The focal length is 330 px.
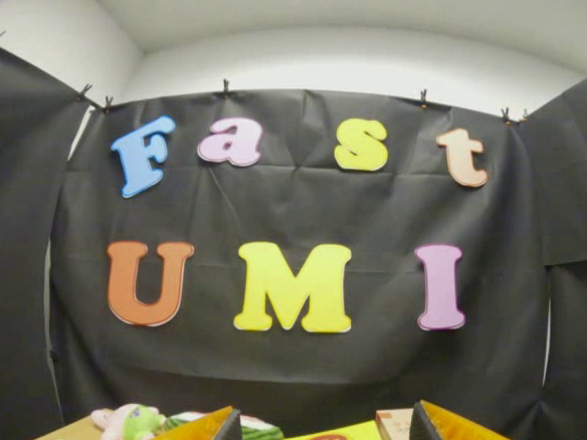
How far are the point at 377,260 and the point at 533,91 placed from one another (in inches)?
63.71

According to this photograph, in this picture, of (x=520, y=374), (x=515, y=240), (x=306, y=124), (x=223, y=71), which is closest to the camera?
(x=520, y=374)

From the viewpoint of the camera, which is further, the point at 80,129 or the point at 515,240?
the point at 80,129

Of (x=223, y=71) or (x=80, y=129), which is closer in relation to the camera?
(x=80, y=129)

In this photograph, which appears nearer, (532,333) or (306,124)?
(532,333)

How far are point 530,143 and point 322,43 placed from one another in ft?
4.31

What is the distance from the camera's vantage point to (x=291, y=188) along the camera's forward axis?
1170 millimetres

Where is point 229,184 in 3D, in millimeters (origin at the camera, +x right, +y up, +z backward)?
(-232, 155, -1191)

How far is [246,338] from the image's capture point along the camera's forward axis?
0.95 meters

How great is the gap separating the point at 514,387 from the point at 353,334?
63.3 centimetres

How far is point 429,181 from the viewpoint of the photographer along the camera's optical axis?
115.4 centimetres

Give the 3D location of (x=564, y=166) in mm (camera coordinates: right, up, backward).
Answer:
(1001, 313, -939)

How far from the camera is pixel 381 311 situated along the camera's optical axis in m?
0.97

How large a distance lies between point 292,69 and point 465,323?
160.6 centimetres

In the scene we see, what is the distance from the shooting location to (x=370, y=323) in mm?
956

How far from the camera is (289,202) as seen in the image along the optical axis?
114.7cm

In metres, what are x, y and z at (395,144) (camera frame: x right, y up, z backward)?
(0.389, 0.361, -1.243)

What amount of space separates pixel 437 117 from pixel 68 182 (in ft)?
5.30

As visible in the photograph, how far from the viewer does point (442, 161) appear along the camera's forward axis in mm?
1194

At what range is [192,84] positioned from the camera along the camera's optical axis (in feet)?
5.52

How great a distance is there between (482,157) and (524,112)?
0.58 m

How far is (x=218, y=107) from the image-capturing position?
1.38 meters

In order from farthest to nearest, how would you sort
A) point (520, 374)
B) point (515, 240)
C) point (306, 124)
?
point (306, 124)
point (515, 240)
point (520, 374)
